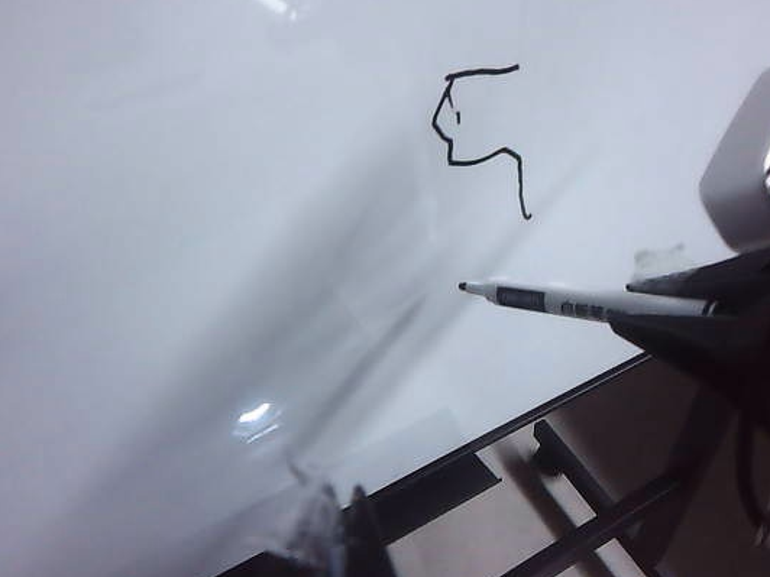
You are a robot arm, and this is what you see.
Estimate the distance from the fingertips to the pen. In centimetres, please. 22.4 centimetres
